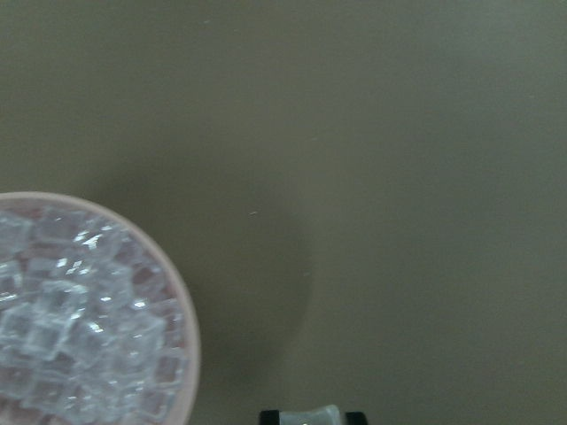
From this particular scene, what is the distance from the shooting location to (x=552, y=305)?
360 mm

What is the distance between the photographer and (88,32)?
1.042 ft

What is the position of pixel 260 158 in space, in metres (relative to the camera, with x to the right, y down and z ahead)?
(-0.019, -0.045, 0.332)

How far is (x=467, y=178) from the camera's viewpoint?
1.151ft

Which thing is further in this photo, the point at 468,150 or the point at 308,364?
the point at 468,150

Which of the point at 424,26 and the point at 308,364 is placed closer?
the point at 308,364

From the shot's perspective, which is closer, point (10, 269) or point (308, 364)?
point (10, 269)

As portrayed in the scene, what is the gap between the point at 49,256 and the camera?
25.8 centimetres

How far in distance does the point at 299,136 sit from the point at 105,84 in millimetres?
156

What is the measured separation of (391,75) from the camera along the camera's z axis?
13.67 inches

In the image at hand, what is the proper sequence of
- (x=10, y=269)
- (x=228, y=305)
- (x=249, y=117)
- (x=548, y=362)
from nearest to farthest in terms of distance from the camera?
(x=10, y=269), (x=228, y=305), (x=249, y=117), (x=548, y=362)

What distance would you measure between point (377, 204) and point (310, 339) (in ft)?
0.41

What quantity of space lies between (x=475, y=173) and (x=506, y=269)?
87 millimetres

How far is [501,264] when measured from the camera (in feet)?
1.17

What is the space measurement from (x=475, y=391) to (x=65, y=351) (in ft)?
1.05

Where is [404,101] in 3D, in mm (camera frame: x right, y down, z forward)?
(102, -96, 347)

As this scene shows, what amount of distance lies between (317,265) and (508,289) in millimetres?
170

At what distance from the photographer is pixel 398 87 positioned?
34.8 cm

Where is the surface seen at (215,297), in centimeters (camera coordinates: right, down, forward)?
(-5.1, 6.2, 30.7)

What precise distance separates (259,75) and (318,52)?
2.08 inches

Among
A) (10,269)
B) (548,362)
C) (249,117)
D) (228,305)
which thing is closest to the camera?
(10,269)

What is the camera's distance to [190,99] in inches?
12.98

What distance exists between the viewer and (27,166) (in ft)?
1.03
